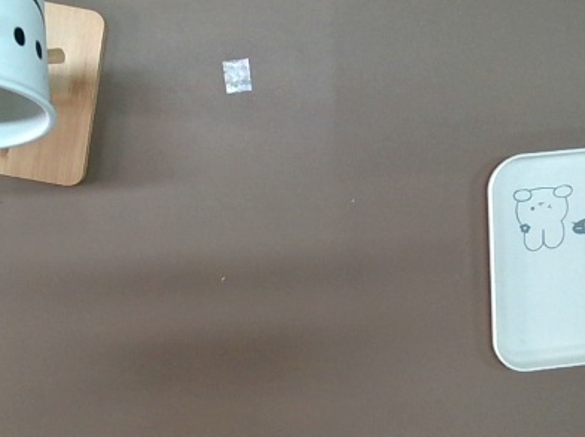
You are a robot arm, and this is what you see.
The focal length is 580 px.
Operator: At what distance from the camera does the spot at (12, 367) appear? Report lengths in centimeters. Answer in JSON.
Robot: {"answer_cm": 54.2}
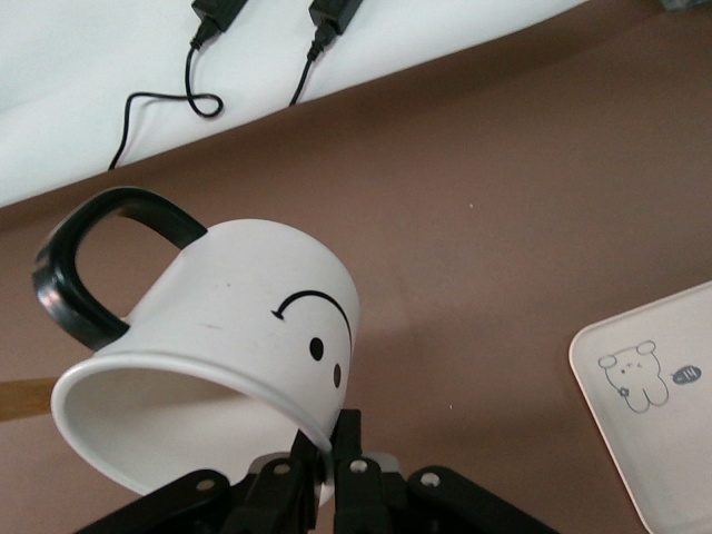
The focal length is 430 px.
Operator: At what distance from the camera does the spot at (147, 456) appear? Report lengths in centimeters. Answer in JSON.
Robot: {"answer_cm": 16.4}
